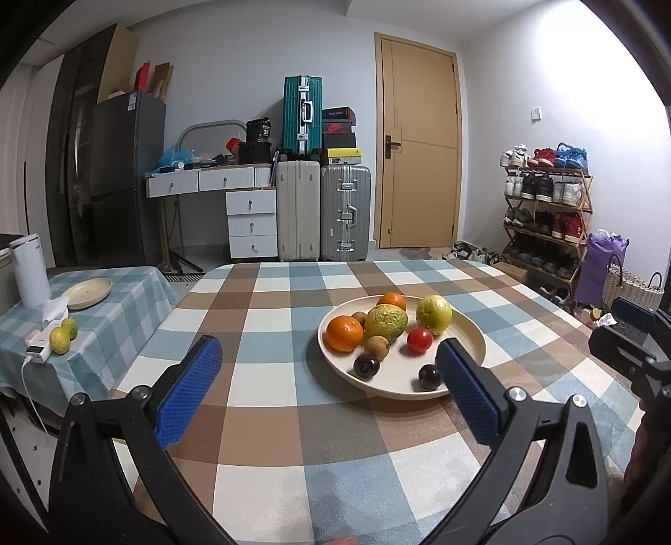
Relative to the camera, the big plate seen at 469,334 sits at a depth of 0.28 m.
The distance from the camera to point 347,199 comes out to 1.73 m.
Of the pair point 115,244 and the checked counter seen at 259,419, the one farther out is point 115,244.
Along the camera's viewing axis, point 167,383 is 0.07 m out.
From the lens, point 124,242 is about 1.53 m away.
Point 324,68 has a depth from the camera of 1.83 m.
Looking at point 461,375 and point 528,229, the camera sits closer to point 461,375.
